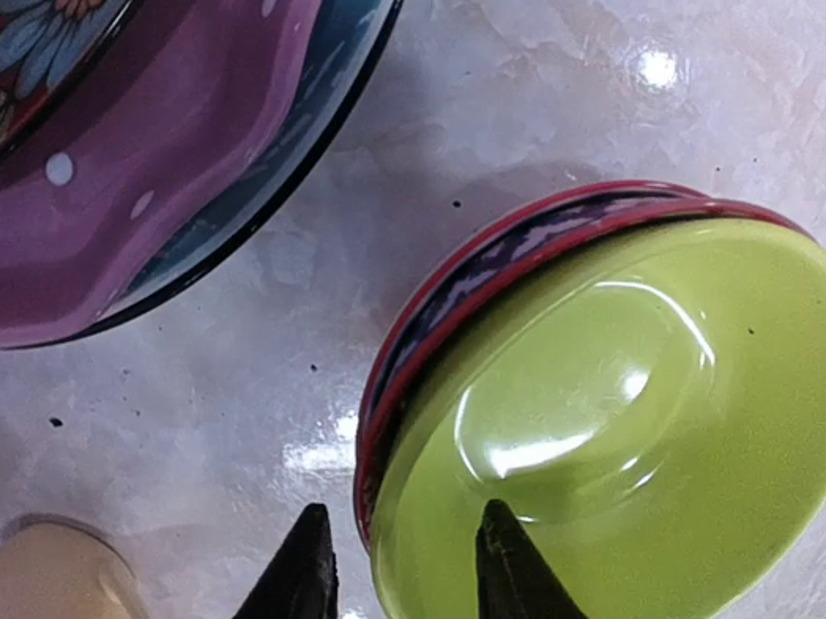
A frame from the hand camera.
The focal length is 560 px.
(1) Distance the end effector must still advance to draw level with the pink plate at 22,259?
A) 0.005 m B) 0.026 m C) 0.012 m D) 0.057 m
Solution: B)
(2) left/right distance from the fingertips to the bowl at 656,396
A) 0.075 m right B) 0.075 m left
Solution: A)
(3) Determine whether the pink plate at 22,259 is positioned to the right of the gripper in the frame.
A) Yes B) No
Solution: B)
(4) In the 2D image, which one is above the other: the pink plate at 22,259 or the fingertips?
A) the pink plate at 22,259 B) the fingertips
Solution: A)
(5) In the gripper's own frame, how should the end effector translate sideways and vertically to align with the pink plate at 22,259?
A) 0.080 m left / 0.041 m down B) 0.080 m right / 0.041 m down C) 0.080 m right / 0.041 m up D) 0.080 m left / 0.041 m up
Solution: D)
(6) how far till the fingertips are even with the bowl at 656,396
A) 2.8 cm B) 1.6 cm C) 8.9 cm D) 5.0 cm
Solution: D)
